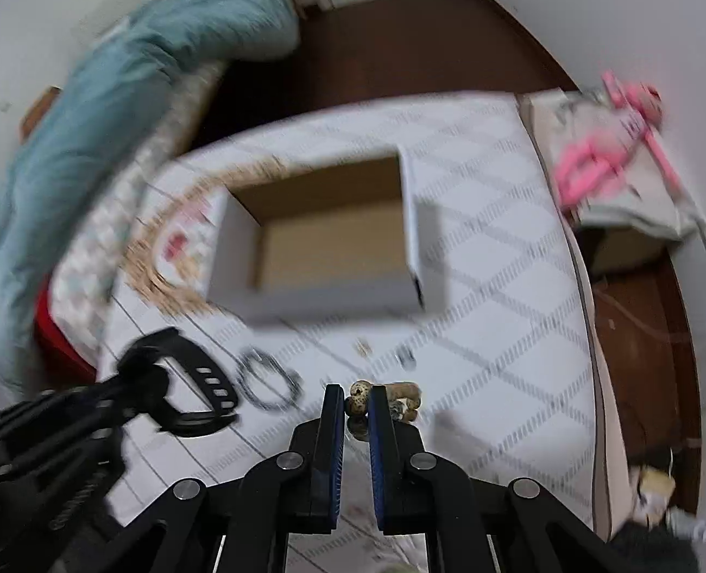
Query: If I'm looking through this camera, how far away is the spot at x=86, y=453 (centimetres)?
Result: I'd say 7.0 centimetres.
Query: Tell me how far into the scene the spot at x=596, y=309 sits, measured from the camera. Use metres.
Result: About 0.603 metres.
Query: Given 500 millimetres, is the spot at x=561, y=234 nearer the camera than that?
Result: yes
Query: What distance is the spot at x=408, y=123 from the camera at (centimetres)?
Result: Maybe 36.6 centimetres.
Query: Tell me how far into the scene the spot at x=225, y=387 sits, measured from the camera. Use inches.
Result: Looks like 5.5 inches.
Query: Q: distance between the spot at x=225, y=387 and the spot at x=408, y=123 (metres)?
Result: The distance is about 0.354 metres.
